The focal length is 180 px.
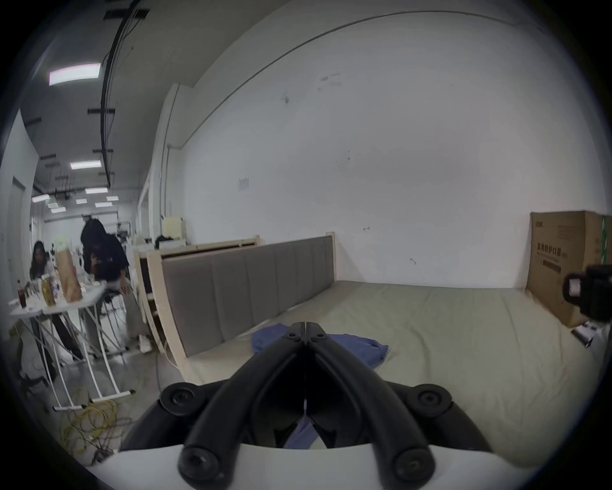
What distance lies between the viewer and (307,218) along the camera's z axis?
152.2cm

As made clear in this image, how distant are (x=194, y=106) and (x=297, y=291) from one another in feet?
14.505

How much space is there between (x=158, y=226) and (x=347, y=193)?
3.875 m

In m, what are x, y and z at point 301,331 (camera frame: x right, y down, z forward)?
(-0.003, 0.049, 0.095)

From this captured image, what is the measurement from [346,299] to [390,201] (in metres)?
0.705

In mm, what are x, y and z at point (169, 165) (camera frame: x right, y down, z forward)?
(-3162, -1848, 3115)

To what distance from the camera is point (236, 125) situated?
1.992 metres

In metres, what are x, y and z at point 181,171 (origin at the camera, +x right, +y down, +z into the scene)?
(-2.802, -1.669, 3.227)

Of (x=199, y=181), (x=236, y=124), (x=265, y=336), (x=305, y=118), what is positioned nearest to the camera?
(x=265, y=336)

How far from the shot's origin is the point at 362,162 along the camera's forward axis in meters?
1.197

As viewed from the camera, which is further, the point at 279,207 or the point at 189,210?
the point at 189,210

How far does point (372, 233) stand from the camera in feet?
4.020

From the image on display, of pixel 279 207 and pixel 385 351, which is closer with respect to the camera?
pixel 385 351

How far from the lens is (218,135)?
224.7 cm

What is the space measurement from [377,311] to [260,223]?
144.9cm

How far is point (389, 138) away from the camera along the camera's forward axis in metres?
1.051

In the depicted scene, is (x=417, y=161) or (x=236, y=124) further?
(x=236, y=124)

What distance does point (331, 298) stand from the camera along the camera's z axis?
1.020m

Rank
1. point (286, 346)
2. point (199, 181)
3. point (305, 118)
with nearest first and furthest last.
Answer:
point (286, 346), point (305, 118), point (199, 181)

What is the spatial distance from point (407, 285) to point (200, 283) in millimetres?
1185

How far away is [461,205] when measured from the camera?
2.781 feet

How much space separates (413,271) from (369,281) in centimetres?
33.7

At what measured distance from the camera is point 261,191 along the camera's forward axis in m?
1.803
